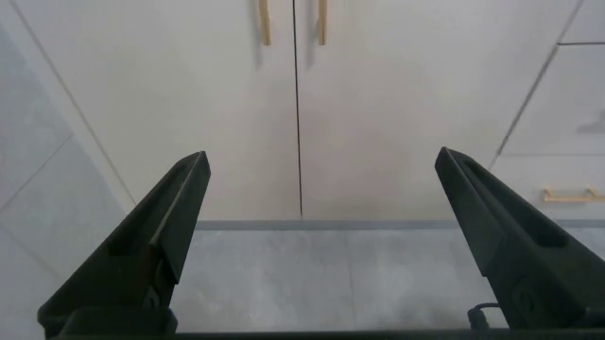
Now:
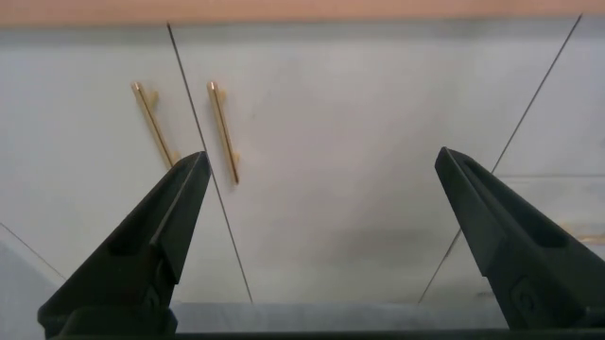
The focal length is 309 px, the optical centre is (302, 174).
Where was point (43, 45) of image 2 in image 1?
out of view
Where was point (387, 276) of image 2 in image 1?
[435, 176]
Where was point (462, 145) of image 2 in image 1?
[531, 0]
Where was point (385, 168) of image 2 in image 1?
[457, 28]
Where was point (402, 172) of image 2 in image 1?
[472, 34]
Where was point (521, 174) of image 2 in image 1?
[578, 38]
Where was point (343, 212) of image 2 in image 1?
[410, 85]
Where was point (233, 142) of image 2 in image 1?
out of view
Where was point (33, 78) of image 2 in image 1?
out of view
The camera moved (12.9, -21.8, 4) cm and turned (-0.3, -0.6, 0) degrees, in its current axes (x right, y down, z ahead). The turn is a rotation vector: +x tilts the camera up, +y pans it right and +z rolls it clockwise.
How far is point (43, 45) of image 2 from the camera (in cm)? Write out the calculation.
Same point in image 1: out of view, so can't triangulate
Depth ≈ 29.3 cm
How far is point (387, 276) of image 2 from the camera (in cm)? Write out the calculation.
Same point in image 1: (435, 176)
Lens distortion: small
With the camera's turn undone = (435, 176) rotated by (0.3, 0.6, 0) degrees = (439, 174)
Parallax in y = 174 − 276 = -102 px
Pixels from centre = 174 − 174 = 0 px
Depth = (focal length × move down − pixels from centre × move ahead) ÷ parallax = (309 × (-21.8) − 0 × 4) ÷ (-102) = (-6736.2 − 0) ÷ (-102) = -6736.2 ÷ (-102) = 66.0 cm
